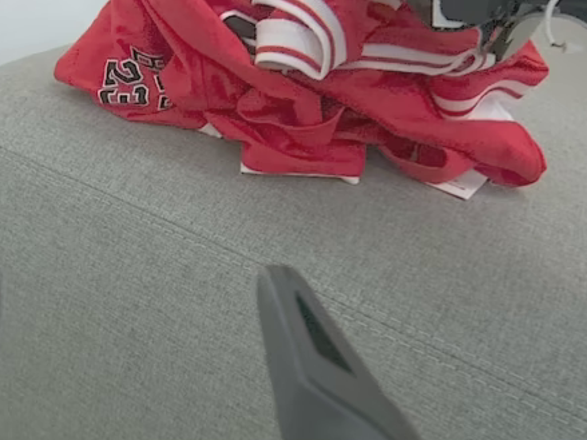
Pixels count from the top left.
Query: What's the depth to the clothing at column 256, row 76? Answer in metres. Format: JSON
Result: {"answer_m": 0.331}
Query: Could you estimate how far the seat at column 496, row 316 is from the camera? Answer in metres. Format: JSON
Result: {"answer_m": 0.322}
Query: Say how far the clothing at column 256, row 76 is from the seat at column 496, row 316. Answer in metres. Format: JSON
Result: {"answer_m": 0.158}
